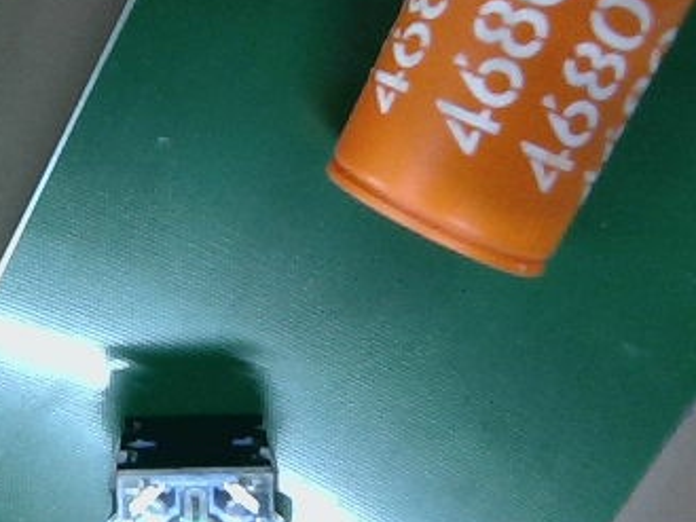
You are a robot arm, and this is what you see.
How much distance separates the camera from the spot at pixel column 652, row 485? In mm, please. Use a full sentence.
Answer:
In camera coordinates, the spot at pixel column 652, row 485 has a depth of 318 mm.
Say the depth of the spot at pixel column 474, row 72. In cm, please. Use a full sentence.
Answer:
The range from the camera to the spot at pixel column 474, row 72 is 17.0 cm.
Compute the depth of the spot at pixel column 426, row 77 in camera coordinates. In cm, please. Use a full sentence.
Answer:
In this image, the depth of the spot at pixel column 426, row 77 is roughly 17.4 cm.
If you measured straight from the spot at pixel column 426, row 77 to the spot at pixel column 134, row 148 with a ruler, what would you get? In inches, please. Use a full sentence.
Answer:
The spot at pixel column 426, row 77 and the spot at pixel column 134, row 148 sit about 2.6 in from each other.
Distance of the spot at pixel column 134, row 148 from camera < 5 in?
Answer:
no
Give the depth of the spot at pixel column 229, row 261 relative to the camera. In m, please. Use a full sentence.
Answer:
The estimated depth of the spot at pixel column 229, row 261 from the camera is 0.212 m.
